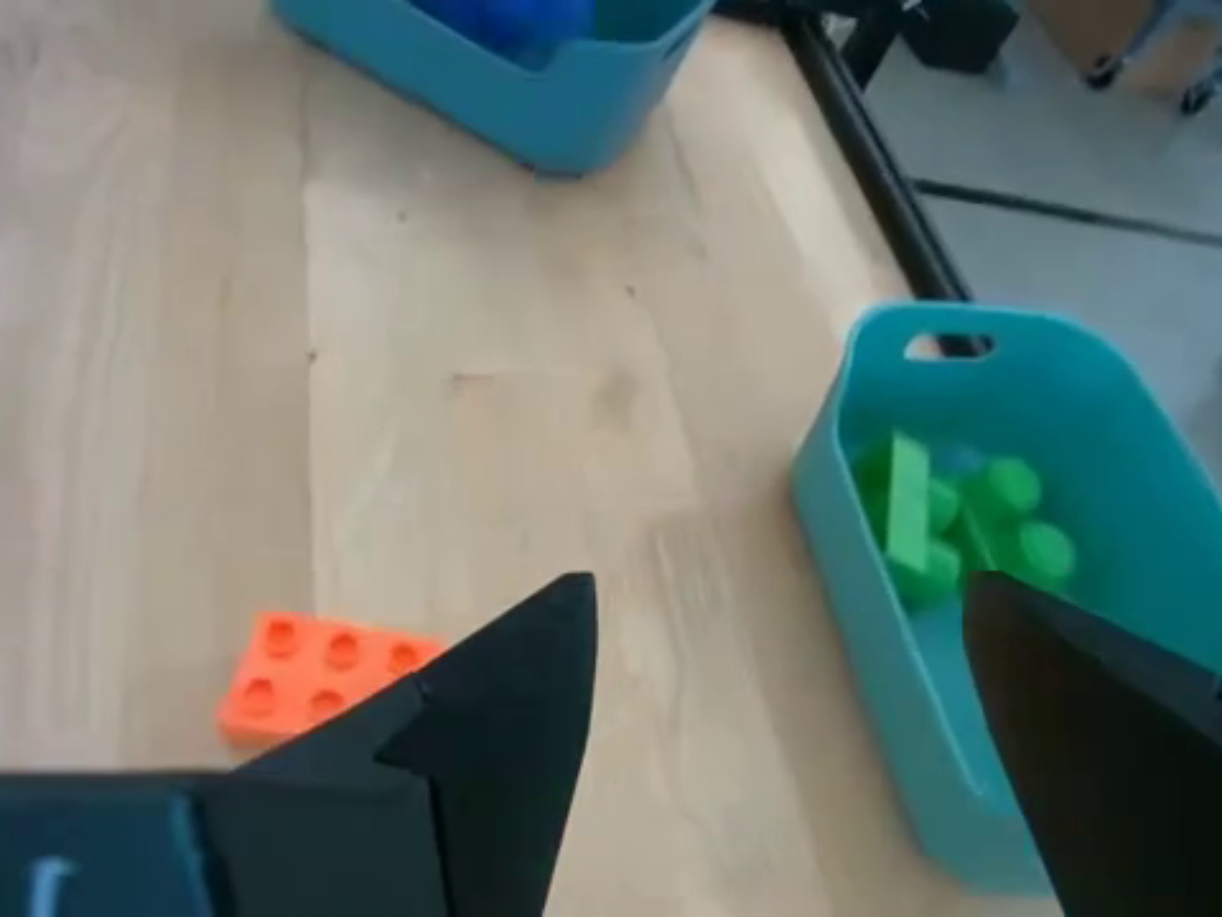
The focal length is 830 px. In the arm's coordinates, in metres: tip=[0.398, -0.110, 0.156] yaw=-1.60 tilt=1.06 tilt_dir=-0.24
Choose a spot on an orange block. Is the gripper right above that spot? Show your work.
Orange block: pixel (322, 661)
Going straight down, the gripper lands at: (542, 861)
Error right in the picture ≈ -0.068 m
Error up in the picture ≈ 0.039 m
Picture right, in the arm's axes = (cos(yaw), sin(yaw)) = (cos(-1.60), sin(-1.60)) = (-0.029, -1.000)
Picture up, in the arm's axes = (-sin(yaw), cos(yaw)) = (1.000, -0.029)
Move = error right × picture right + error up × picture up = -0.068 × (-0.029, -1.000) + 0.039 × (1.000, -0.029) = (0.041, 0.067) m
Goal = tip + move = (0.398, -0.110) + (0.041, 0.067) = (0.439, -0.043) m
Length of the move = √(0.041² + 0.067²) = 0.079 m
Lined up (within 0.02 m)? 0.079 ≥ 0.02, so no
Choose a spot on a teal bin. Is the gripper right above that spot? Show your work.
Teal bin: pixel (1045, 398)
Going straight down, the gripper lands at: (542, 861)
Error right in the picture ≈ 0.182 m
Error up in the picture ≈ 0.183 m
Picture right, in the arm's axes = (cos(yaw), sin(yaw)) = (cos(-1.60), sin(-1.60)) = (-0.029, -1.000)
Picture up, in the arm's axes = (-sin(yaw), cos(yaw)) = (1.000, -0.029)
Move = error right × picture right + error up × picture up = 0.182 × (-0.029, -1.000) + 0.183 × (1.000, -0.029) = (0.178, -0.187) m
Goal = tip + move = (0.398, -0.110) + (0.178, -0.187) = (0.576, -0.297) m
Length of the move = √(0.178² + (-0.187)²) = 0.258 m
Lined up (within 0.02 m)? 0.258 ≥ 0.02, so no
